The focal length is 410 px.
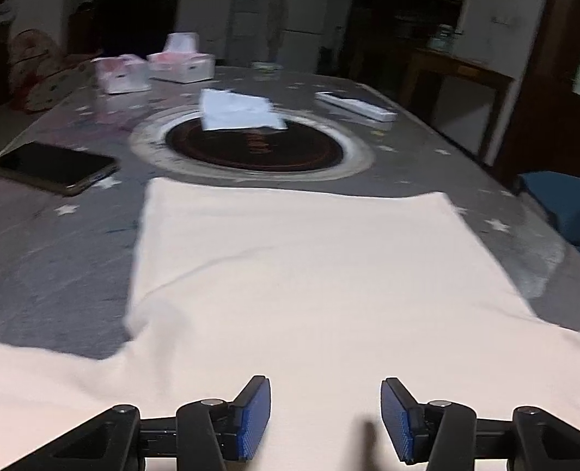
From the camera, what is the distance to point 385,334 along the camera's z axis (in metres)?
0.226

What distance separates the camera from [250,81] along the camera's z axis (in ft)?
2.786

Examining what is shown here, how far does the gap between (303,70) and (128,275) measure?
457.8cm

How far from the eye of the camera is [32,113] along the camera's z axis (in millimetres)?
2723

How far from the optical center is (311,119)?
2.096 ft

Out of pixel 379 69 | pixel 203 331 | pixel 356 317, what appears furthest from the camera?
pixel 379 69

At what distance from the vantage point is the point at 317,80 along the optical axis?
974mm

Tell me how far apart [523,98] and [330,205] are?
234.5 centimetres

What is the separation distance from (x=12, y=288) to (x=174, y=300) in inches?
4.81

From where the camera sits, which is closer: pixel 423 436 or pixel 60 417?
pixel 423 436

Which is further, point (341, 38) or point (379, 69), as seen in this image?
point (341, 38)

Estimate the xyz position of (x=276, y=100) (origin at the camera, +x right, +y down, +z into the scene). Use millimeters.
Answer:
(-27, -249, 718)

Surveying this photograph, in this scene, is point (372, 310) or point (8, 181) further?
point (8, 181)

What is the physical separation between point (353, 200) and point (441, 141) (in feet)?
1.259

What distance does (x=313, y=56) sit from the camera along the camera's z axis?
4.332m

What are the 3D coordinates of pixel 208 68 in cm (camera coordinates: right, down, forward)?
(-17.7, -35.7, 80.0)

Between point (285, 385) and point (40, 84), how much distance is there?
347.0 centimetres

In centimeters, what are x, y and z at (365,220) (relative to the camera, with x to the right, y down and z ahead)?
(6.4, -1.4, 34.2)

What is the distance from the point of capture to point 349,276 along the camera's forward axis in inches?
10.68

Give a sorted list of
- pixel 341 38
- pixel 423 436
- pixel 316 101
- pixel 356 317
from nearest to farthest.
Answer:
pixel 423 436, pixel 356 317, pixel 316 101, pixel 341 38

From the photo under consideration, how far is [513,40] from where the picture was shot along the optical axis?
2.113 m

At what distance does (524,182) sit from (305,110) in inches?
34.65

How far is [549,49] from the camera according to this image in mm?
1904
